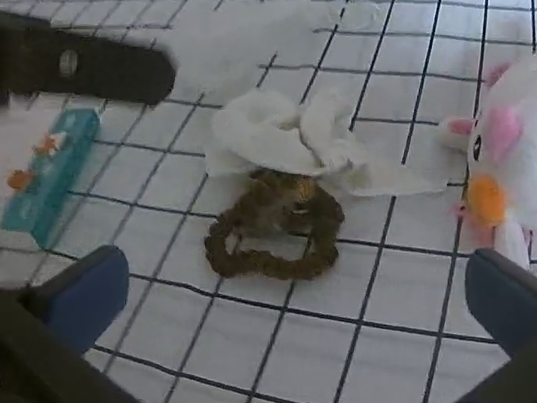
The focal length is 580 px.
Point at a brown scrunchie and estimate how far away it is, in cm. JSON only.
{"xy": [280, 201], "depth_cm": 29.6}
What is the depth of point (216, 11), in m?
0.507
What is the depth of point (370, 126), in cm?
36.9
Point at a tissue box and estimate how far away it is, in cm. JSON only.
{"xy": [10, 201], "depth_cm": 33.3}
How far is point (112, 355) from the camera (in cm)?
26.8
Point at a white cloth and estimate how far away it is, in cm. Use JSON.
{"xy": [263, 127], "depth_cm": 31.1}
